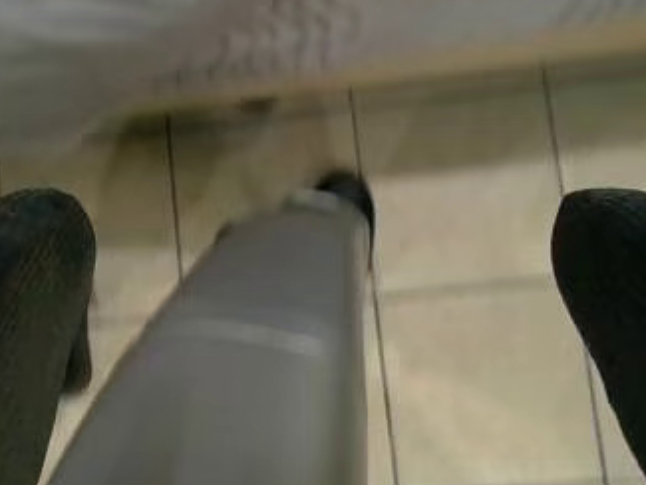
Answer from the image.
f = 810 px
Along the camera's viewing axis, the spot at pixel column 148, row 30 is 35.5 centimeters out.
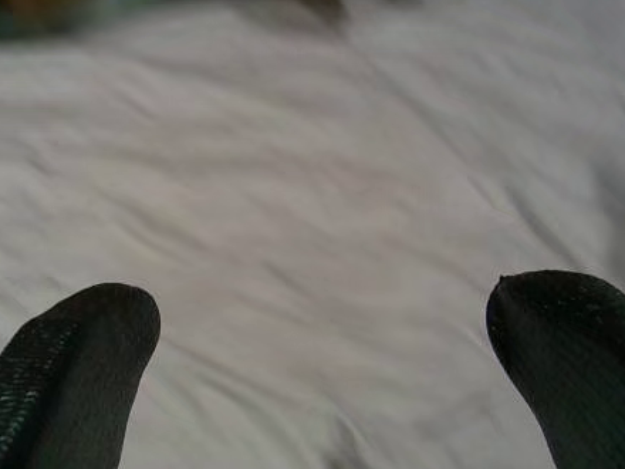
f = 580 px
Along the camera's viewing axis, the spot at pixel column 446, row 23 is 81.5 centimeters out.
